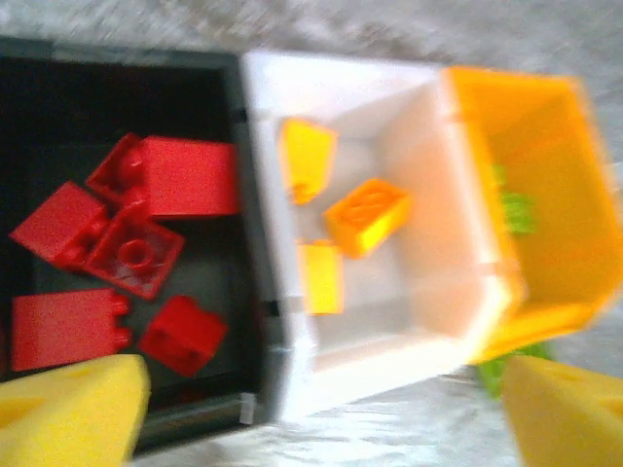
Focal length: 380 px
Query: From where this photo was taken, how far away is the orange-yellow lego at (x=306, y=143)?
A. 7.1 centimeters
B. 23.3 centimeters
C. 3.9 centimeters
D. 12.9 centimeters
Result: B
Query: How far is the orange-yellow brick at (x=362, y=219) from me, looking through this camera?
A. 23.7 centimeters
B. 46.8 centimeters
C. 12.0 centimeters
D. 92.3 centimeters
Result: A
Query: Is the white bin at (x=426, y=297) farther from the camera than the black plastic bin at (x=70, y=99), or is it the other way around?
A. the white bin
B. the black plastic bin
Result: A
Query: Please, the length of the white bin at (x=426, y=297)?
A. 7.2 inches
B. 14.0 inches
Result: A
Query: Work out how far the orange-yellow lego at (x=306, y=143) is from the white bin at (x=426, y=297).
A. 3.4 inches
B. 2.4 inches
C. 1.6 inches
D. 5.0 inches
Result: D
